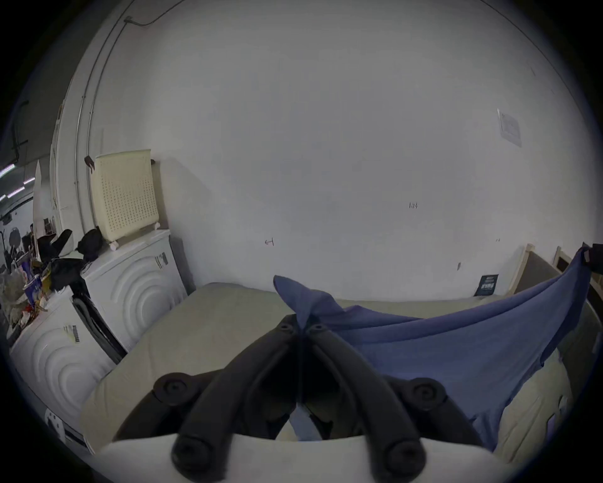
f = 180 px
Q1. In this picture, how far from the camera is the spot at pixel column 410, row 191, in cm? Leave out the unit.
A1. 62.1

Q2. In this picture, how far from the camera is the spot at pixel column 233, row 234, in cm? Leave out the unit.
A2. 86.8

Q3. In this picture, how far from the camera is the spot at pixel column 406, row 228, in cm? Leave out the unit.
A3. 67.6

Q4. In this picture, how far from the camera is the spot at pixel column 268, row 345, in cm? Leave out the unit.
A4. 7.8

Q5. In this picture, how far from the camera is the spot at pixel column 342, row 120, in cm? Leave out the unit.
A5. 58.4

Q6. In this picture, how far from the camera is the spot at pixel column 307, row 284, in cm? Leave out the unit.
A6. 87.3

